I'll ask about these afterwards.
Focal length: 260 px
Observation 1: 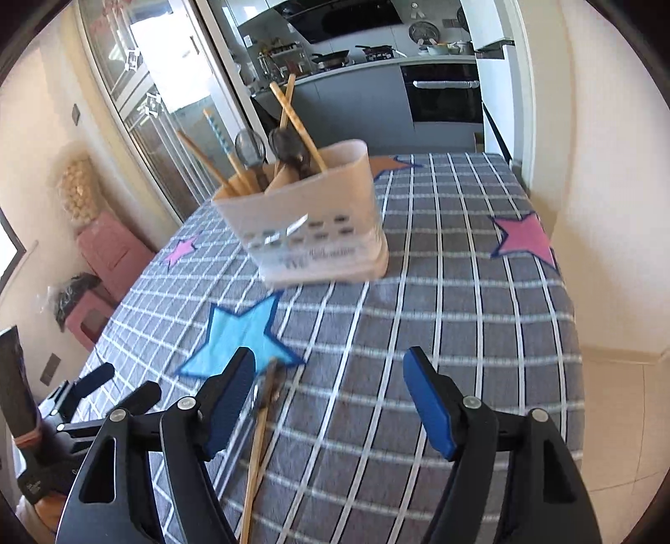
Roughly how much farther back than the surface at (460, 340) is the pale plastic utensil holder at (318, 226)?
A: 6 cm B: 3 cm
B

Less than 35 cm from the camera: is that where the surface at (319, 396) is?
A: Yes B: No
A

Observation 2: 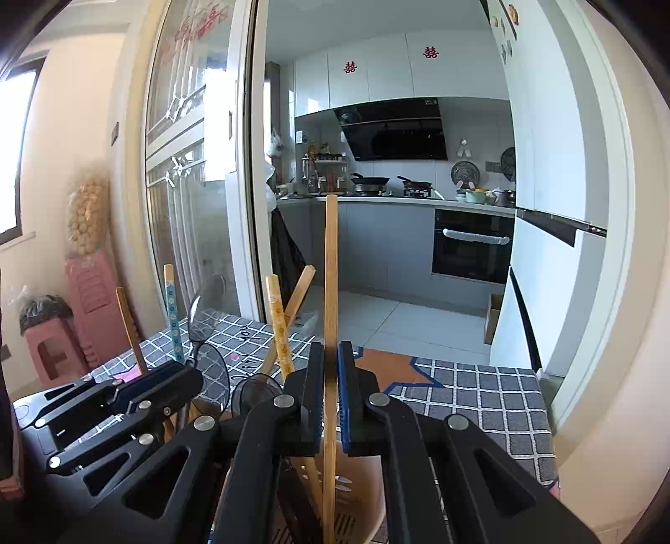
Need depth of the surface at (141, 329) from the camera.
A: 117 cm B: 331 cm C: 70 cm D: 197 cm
A

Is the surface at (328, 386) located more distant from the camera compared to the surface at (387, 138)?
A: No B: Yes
A

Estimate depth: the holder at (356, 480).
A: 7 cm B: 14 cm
B

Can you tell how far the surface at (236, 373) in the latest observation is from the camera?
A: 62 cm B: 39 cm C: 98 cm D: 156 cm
B

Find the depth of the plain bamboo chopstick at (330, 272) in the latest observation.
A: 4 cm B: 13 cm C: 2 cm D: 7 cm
B

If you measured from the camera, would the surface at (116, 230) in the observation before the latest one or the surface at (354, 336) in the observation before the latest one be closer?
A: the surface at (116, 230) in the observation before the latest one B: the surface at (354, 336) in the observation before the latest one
B

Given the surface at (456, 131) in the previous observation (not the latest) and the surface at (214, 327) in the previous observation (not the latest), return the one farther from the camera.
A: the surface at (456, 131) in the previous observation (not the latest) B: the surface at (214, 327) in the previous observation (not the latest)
A

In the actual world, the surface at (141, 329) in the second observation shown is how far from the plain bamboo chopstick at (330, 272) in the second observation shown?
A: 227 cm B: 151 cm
B

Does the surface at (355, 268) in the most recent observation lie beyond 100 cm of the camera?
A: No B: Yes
B

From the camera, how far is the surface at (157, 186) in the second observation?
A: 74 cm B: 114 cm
A

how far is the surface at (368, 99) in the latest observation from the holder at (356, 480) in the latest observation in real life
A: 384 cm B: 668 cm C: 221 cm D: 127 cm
C

